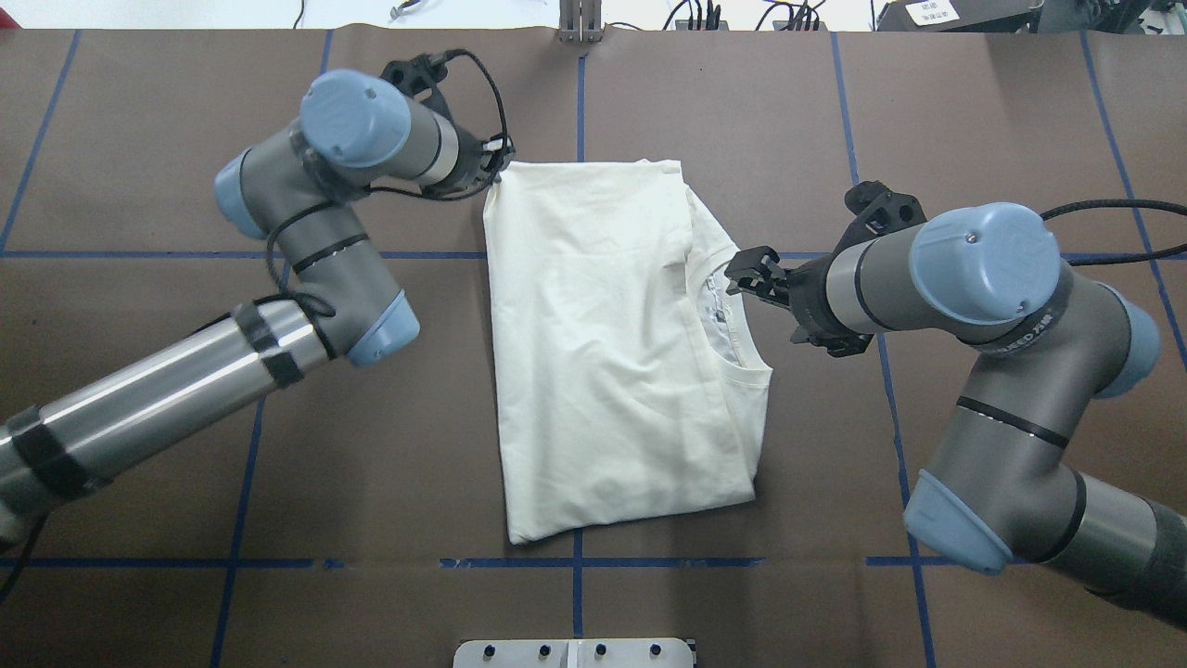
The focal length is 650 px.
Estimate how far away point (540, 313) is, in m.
0.848
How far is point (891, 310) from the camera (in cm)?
46.4
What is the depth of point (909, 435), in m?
0.815
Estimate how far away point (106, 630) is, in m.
0.726
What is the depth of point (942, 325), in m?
0.443
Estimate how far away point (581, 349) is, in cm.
82.6
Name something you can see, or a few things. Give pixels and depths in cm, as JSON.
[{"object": "aluminium frame post", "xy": [580, 20], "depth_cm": 98.7}]
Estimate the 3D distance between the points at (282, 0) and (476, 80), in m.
0.494
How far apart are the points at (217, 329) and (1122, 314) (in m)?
0.684
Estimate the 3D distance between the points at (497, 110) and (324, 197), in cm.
47.6
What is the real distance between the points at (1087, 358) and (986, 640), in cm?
46.2
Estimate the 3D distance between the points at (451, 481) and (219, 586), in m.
0.280
